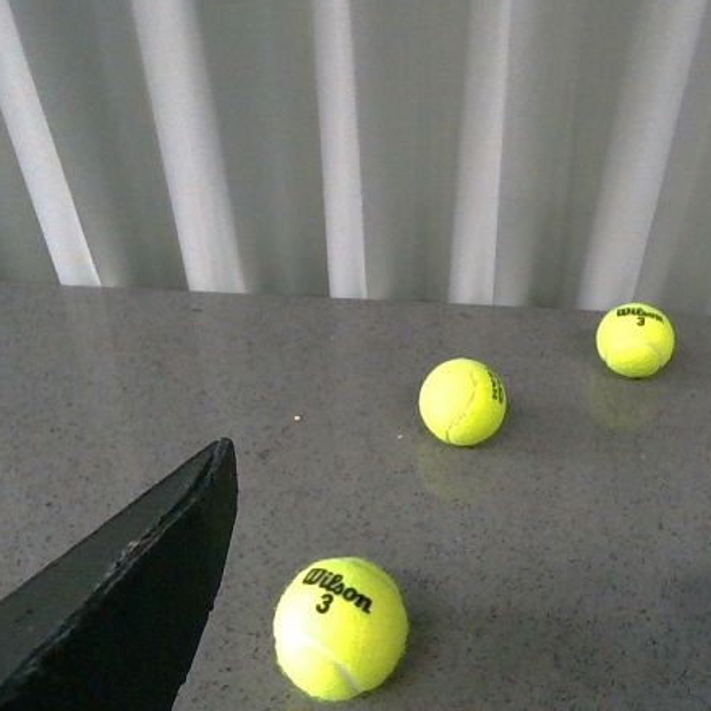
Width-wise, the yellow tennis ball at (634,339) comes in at 3 inches.
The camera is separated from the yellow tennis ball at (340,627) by 12 inches.
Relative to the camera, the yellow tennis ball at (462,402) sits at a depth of 19 inches.
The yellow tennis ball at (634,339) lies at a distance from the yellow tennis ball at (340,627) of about 15 inches.
